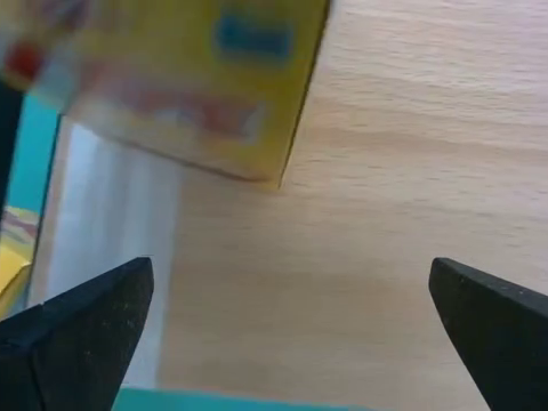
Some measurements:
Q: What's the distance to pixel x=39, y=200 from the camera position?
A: The camera is separated from pixel x=39, y=200 by 27.4 cm.
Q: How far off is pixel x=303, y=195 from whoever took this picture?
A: The camera depth at pixel x=303, y=195 is 13.7 cm.
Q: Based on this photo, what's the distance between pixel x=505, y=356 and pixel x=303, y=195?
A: The real-world distance between pixel x=505, y=356 and pixel x=303, y=195 is approximately 7.8 cm.
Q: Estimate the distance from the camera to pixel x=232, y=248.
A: The camera sees pixel x=232, y=248 at a depth of 13.4 cm.
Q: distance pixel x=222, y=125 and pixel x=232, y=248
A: distance from pixel x=222, y=125 to pixel x=232, y=248 is roughly 5.6 cm
